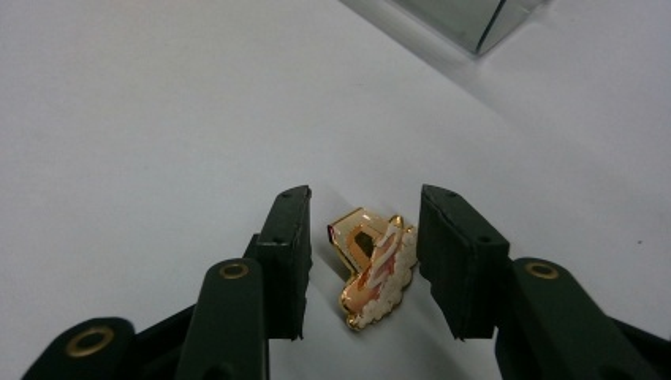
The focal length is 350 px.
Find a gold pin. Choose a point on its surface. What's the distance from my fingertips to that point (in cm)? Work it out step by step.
Where the fingertips would meet: pixel (362, 209), depth ≈ 11.2 cm
Gold pin: pixel (371, 241), depth ≈ 10.6 cm
Forward = object depth - fingertip depth = 10.6 - 11.2 = -0.6 cm
Right of the fingertips ≈ 0.2 cm
Down from the fingertips ≈ 0.9 cm
Total distance = sqrt(forward^2 + right^2 + down^2) = sqrt((-0.6)^2 + 0.2^2 + 0.9^2) = 1.1 cm
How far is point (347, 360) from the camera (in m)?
0.100
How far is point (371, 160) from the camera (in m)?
0.130
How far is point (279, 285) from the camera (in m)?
0.070
